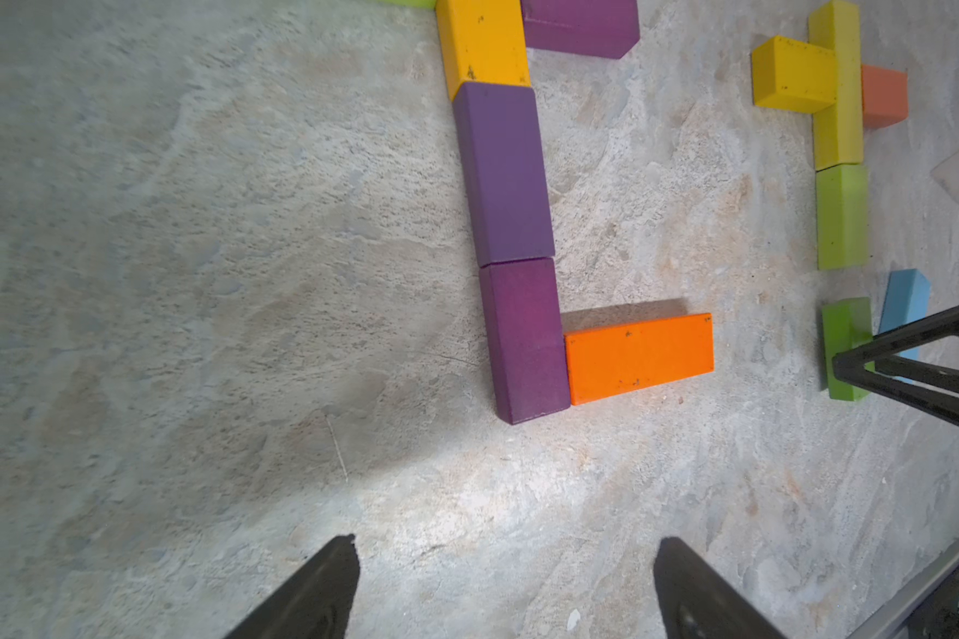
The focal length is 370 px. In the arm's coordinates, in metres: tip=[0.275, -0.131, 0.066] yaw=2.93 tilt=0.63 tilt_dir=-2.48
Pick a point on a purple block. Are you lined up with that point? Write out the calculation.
Purple block: pixel (518, 286)
Where the gripper would land, going straight down: (451, 479)
Error right in the picture ≈ 0.022 m
Error up in the picture ≈ 0.070 m
Picture right, in the arm's axes = (cos(yaw), sin(yaw)) = (cos(2.93), sin(2.93)) = (-0.978, 0.210)
Picture up, in the arm's axes = (-sin(yaw), cos(yaw)) = (-0.210, -0.978)
Move = error right * picture right + error up * picture up = 0.022 * (-0.978, 0.210) + 0.070 * (-0.210, -0.978) = (-0.036, -0.064) m
Goal = tip + move = (0.275, -0.131) + (-0.036, -0.064) = (0.239, -0.195) m
Distance to move = sqrt((-0.036)^2 + (-0.064)^2) = 0.073 m
Lined up (within 0.02 m)? 0.073 >= 0.02, so no
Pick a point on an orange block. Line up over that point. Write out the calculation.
Orange block: pixel (634, 356)
Where the gripper would land, going straight down: (451, 479)
Error right in the picture ≈ 0.080 m
Error up in the picture ≈ 0.044 m
Picture right, in the arm's axes = (cos(yaw), sin(yaw)) = (cos(2.93), sin(2.93)) = (-0.978, 0.210)
Picture up, in the arm's axes = (-sin(yaw), cos(yaw)) = (-0.210, -0.978)
Move = error right * picture right + error up * picture up = 0.080 * (-0.978, 0.210) + 0.044 * (-0.210, -0.978) = (-0.087, -0.026) m
Goal = tip + move = (0.275, -0.131) + (-0.087, -0.026) = (0.188, -0.157) m
Distance to move = sqrt((-0.087)^2 + (-0.026)^2) = 0.091 m
Lined up before the move (within 0.02 m)? 0.091 >= 0.02, so no
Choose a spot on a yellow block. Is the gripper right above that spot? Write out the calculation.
Yellow block: pixel (481, 24)
Where the gripper would land, going straight down: (451, 479)
Error right in the picture ≈ 0.006 m
Error up in the picture ≈ 0.155 m
Picture right, in the arm's axes = (cos(yaw), sin(yaw)) = (cos(2.93), sin(2.93)) = (-0.978, 0.210)
Picture up, in the arm's axes = (-sin(yaw), cos(yaw)) = (-0.210, -0.978)
Move = error right * picture right + error up * picture up = 0.006 * (-0.978, 0.210) + 0.155 * (-0.210, -0.978) = (-0.038, -0.150) m
Goal = tip + move = (0.275, -0.131) + (-0.038, -0.150) = (0.237, -0.281) m
Distance to move = sqrt((-0.038)^2 + (-0.150)^2) = 0.155 m
Lined up (within 0.02 m)? 0.155 >= 0.02, so no
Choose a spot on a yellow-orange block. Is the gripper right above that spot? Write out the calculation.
Yellow-orange block: pixel (794, 68)
Where the gripper would land, going straight down: (451, 479)
Error right in the picture ≈ 0.189 m
Error up in the picture ≈ 0.192 m
Picture right, in the arm's axes = (cos(yaw), sin(yaw)) = (cos(2.93), sin(2.93)) = (-0.978, 0.210)
Picture up, in the arm's axes = (-sin(yaw), cos(yaw)) = (-0.210, -0.978)
Move = error right * picture right + error up * picture up = 0.189 * (-0.978, 0.210) + 0.192 * (-0.210, -0.978) = (-0.225, -0.148) m
Goal = tip + move = (0.275, -0.131) + (-0.225, -0.148) = (0.050, -0.279) m
Distance to move = sqrt((-0.225)^2 + (-0.148)^2) = 0.269 m
Lined up (within 0.02 m)? 0.269 >= 0.02, so no
